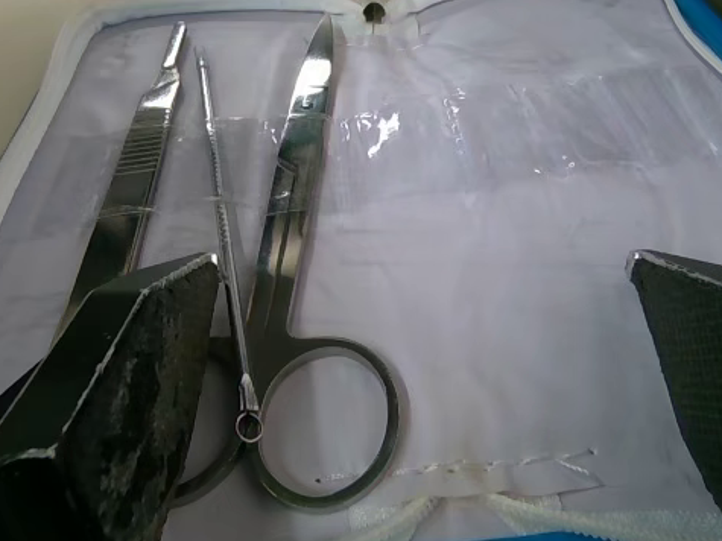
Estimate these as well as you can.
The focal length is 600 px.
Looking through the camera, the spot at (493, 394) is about 3.6 inches away.
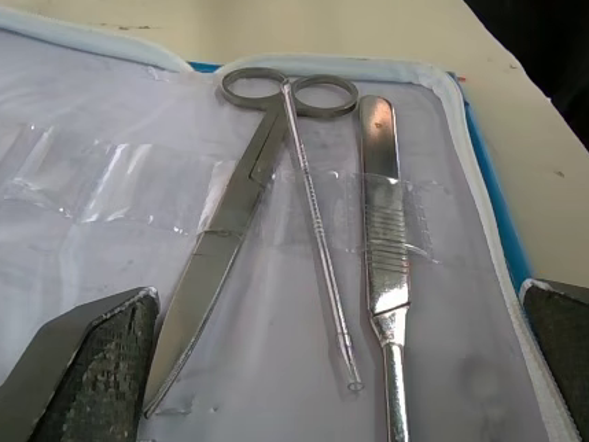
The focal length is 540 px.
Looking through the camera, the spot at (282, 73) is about 7.4 inches away.
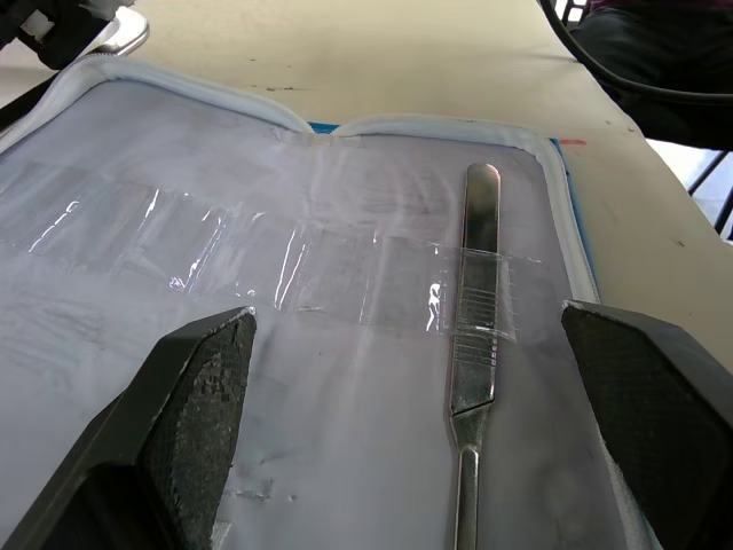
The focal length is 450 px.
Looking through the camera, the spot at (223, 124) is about 6.7 inches away.
